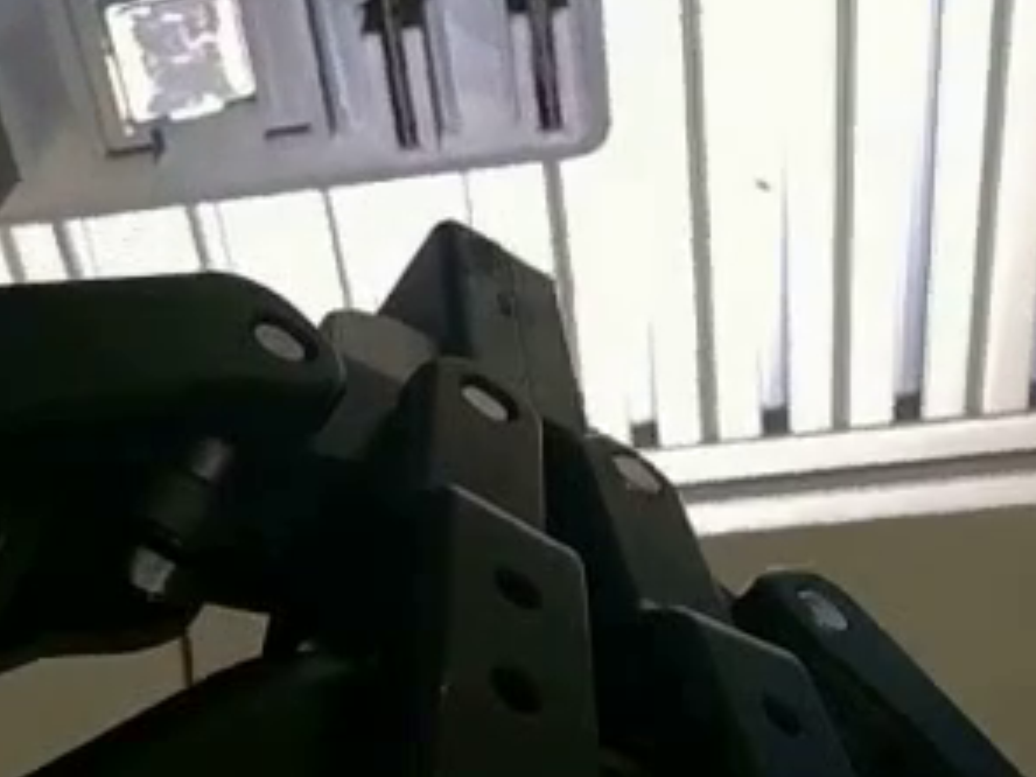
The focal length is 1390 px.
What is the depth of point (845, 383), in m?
0.415
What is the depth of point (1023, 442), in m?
0.421
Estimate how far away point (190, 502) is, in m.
0.105
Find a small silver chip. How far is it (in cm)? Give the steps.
Position in the image: (176, 54)
Edges: (110, 60), (242, 38)
Span in pixels = √((242 − 110)² + (60 − 38)²) = 134 px
Real span ≈ 3.3 cm
Distance from the camera = focal length × real span / span in pixels = 1390 × 3.3 / 134 = 34.2 cm
